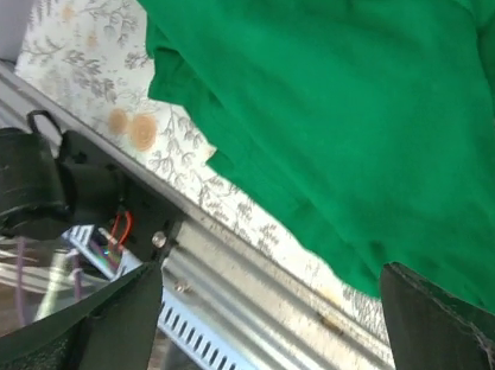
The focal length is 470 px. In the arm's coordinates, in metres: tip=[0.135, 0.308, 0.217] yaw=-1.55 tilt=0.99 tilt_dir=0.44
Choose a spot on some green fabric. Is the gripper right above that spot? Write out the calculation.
Green fabric: pixel (344, 59)
Where the gripper would land: (420, 243)
Error right in the image ≈ -0.044 m
Error up in the image ≈ 0.123 m
Image right, in the arm's axes = (cos(yaw), sin(yaw)) = (cos(-1.55), sin(-1.55)) = (0.021, -1.000)
Image up, in the arm's axes = (-sin(yaw), cos(yaw)) = (1.000, 0.021)
Move = error right × image right + error up × image up = -0.044 × (0.021, -1.000) + 0.123 × (1.000, 0.021) = (0.122, 0.047) m
Goal = tip + move = (0.135, 0.308) + (0.122, 0.047) = (0.257, 0.355) m
Distance to move = √(0.122² + 0.047²) = 0.131 m
Lined up (within 0.02 m)? 0.131 ≥ 0.02, so no
